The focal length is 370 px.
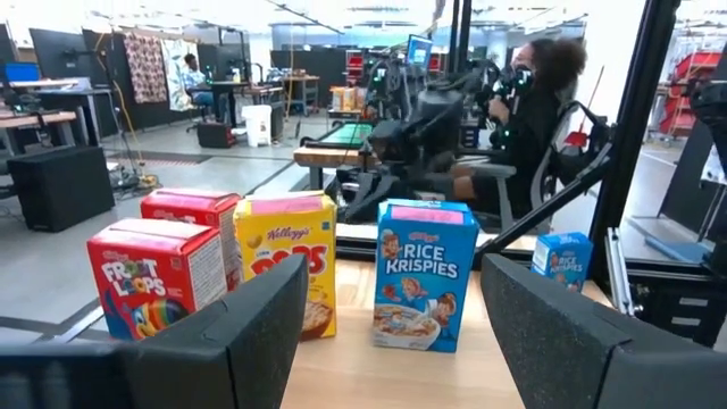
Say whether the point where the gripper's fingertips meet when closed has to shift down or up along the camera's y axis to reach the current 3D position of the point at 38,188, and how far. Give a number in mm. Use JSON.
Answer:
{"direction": "up", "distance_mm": 168}

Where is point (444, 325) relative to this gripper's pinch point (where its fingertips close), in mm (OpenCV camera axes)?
(55, 79, 196)

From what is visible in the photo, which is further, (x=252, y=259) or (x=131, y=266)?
(x=252, y=259)

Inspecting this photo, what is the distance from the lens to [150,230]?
0.246m

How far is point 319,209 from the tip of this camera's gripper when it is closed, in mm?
181

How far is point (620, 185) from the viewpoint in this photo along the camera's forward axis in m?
0.643

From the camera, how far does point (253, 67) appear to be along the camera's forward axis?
5.486 meters

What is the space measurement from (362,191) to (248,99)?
5765mm

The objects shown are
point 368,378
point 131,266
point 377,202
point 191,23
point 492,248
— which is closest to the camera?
point 131,266

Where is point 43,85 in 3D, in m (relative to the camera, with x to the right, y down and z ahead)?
(-3.126, -1.181, 3.534)

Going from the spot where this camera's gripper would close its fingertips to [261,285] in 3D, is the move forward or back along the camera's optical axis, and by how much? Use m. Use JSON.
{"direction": "back", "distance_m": 0.029}

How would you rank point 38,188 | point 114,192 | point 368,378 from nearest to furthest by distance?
1. point 368,378
2. point 38,188
3. point 114,192

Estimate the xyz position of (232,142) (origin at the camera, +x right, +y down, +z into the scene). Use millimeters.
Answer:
(-1939, -943, 5333)

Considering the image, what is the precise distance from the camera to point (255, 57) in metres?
5.390

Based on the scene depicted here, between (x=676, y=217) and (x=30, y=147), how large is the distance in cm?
586.9

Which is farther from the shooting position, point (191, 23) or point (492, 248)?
point (191, 23)

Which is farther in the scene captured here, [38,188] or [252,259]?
[38,188]

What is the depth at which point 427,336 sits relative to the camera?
0.312 m

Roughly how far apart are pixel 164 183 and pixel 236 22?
2776 millimetres

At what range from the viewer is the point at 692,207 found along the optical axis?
296.8 cm

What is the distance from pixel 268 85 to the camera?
17.761 ft

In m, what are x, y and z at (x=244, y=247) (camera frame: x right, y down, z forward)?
(-0.094, 0.031, 0.285)

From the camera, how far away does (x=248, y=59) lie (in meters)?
5.325

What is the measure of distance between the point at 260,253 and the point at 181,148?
555.3 centimetres

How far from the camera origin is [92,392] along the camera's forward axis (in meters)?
0.036

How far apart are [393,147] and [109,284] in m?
0.326

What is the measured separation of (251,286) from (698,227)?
12.721 feet
